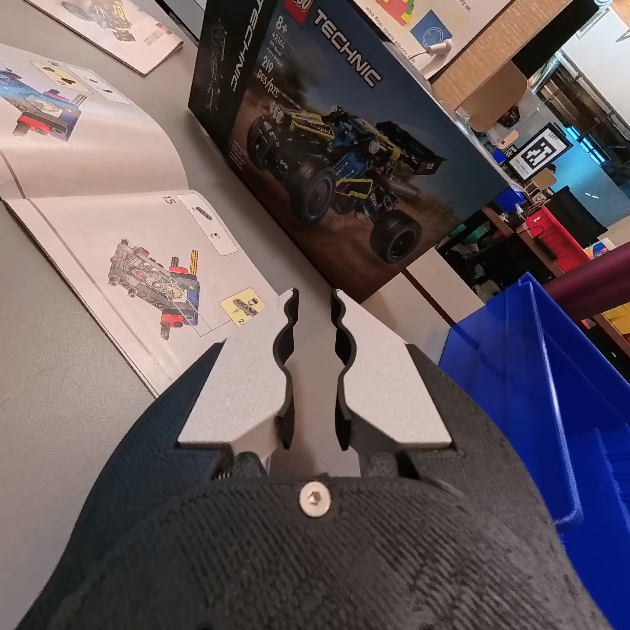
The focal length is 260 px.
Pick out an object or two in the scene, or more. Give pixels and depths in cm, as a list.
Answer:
- booklet (112, 31): 25.3 cm
- blue bin (545, 409): 13.1 cm
- manual (136, 259): 15.2 cm

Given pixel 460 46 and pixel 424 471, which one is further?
pixel 460 46

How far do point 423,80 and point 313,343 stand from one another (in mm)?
187

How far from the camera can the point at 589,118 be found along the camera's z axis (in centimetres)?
445.6

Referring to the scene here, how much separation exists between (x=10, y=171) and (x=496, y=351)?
0.32m

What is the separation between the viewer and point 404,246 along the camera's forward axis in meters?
0.20

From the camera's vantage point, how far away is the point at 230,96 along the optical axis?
0.22 m

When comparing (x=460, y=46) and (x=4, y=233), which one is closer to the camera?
(x=4, y=233)

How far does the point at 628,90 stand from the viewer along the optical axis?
402.0cm

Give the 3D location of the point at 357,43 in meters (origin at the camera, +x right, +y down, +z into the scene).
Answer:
(0.026, -0.165, 0.160)

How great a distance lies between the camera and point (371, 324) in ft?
0.34

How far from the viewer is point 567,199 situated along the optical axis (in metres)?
1.88

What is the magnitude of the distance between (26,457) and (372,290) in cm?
21.2

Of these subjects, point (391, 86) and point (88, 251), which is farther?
point (391, 86)

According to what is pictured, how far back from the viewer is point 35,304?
0.387ft

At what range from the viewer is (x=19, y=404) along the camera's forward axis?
10.0 cm

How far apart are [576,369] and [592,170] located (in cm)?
673.6

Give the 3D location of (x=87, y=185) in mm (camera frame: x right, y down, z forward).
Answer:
(-128, -72, 148)
